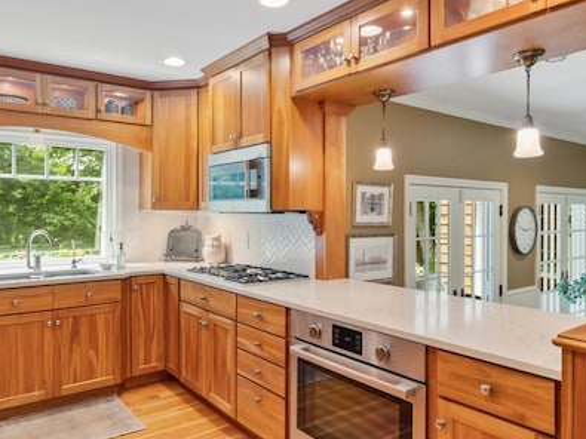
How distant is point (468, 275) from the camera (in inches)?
173

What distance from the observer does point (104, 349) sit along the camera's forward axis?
3.28 m

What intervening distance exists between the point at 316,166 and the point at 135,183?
1920mm

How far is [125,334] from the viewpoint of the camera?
3414 mm

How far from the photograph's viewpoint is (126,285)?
3.43m

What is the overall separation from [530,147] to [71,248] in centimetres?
347

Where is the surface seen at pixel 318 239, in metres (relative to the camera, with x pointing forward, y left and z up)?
(3.21, -0.16, -0.14)

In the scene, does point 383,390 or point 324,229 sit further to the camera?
point 324,229

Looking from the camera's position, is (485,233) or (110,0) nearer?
(110,0)

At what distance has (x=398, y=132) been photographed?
12.5 feet

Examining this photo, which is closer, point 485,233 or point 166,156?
point 166,156

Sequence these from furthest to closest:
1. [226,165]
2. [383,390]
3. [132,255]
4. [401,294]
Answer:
[132,255]
[226,165]
[401,294]
[383,390]

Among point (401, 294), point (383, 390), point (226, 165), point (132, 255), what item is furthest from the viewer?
point (132, 255)

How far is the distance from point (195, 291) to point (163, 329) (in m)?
0.59

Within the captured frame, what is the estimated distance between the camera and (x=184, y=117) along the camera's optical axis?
3851 mm

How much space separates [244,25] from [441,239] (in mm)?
2527

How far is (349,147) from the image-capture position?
11.2 feet

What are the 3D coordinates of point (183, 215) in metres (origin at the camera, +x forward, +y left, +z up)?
(4.40, 1.08, 0.04)

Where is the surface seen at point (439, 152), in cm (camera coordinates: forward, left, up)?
(417, -127, 60)

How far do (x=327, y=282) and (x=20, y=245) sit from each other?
8.26ft

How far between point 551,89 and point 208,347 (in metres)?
3.36

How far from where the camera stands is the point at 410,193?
3893mm

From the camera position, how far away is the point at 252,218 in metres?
3.84
